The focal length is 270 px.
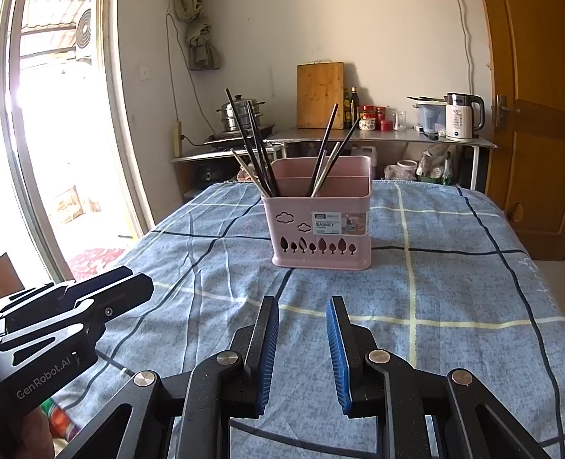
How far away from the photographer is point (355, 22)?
4.266ft

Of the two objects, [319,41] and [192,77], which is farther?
[192,77]

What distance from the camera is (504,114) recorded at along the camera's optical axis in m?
0.957

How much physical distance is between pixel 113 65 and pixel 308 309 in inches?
64.07

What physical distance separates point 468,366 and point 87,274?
7.676ft

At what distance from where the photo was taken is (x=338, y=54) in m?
1.448

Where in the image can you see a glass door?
[36, 116]

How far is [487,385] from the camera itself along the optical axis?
0.557 ft

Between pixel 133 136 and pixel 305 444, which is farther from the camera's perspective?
pixel 133 136

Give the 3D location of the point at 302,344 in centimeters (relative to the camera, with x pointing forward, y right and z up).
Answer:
(27.1, 2.0, -12.2)

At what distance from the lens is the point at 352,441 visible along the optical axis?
6.51 inches

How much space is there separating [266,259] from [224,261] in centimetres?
6.8

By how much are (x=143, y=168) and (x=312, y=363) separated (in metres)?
1.529

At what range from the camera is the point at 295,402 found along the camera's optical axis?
21.0cm

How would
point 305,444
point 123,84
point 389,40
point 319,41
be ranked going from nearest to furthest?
point 305,444 < point 123,84 < point 389,40 < point 319,41

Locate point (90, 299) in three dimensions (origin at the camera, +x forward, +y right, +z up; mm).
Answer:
(119, -106, -37)

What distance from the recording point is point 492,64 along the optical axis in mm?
874

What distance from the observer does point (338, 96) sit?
1.512m
